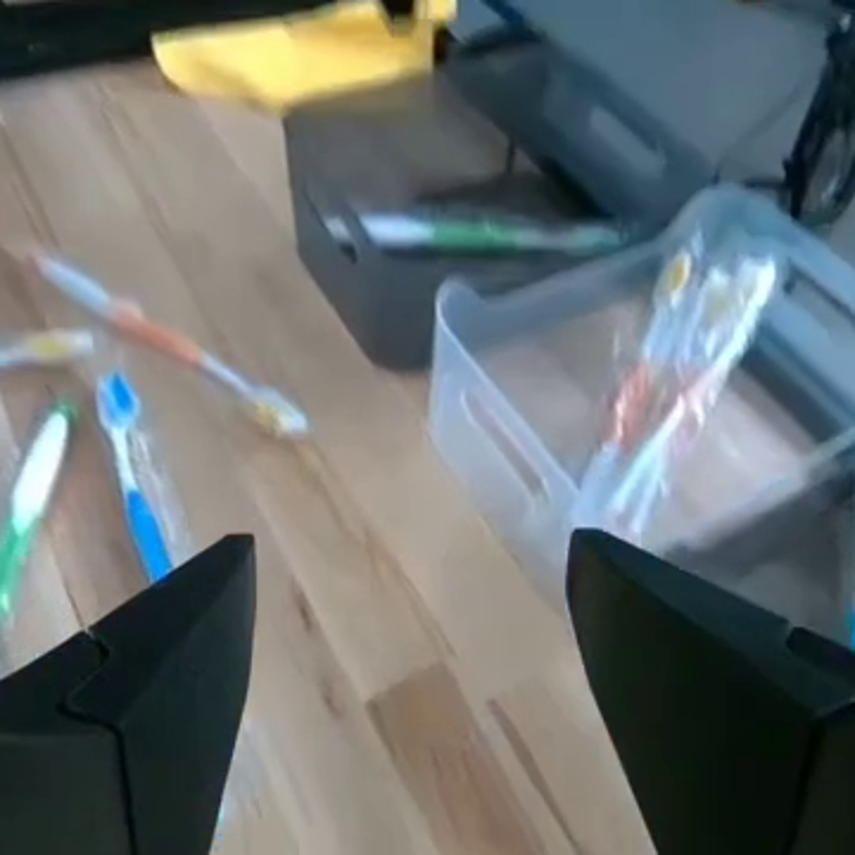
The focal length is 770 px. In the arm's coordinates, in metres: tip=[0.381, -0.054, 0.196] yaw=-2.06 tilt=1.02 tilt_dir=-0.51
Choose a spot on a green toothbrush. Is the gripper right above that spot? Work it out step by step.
Green toothbrush: at (48, 447)
Spot straight below the gripper: (363, 835)
Error right in the image: about -0.142 m
Error up in the image: about 0.154 m
Image right, in the arm's axes = (cos(yaw), sin(yaw)) = (cos(-2.06), sin(-2.06)) = (-0.470, -0.883)
Image up, in the arm's axes = (-sin(yaw), cos(yaw)) = (0.883, -0.470)
Move = error right * image right + error up * image up = -0.142 * (-0.470, -0.883) + 0.154 * (0.883, -0.470) = (0.203, 0.053) m
Target = tip + move = (0.381, -0.054) + (0.203, 0.053) = (0.584, -0.001) m
Length of the move = sqrt(0.203^2 + 0.053^2) = 0.210 m
Lined up (within 0.02 m)? 0.210 >= 0.02, so no
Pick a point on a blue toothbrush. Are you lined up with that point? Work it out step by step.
Blue toothbrush: at (117, 402)
Spot straight below the gripper: (363, 835)
Error right in the image: about -0.116 m
Error up in the image: about 0.181 m
Image right, in the arm's axes = (cos(yaw), sin(yaw)) = (cos(-2.06), sin(-2.06)) = (-0.470, -0.883)
Image up, in the arm's axes = (-sin(yaw), cos(yaw)) = (0.883, -0.470)
Move = error right * image right + error up * image up = -0.116 * (-0.470, -0.883) + 0.181 * (0.883, -0.470) = (0.214, 0.017) m
Target = tip + move = (0.381, -0.054) + (0.214, 0.017) = (0.595, -0.037) m
Length of the move = sqrt(0.214^2 + 0.017^2) = 0.215 m
Lined up (within 0.02 m)? 0.215 >= 0.02, so no
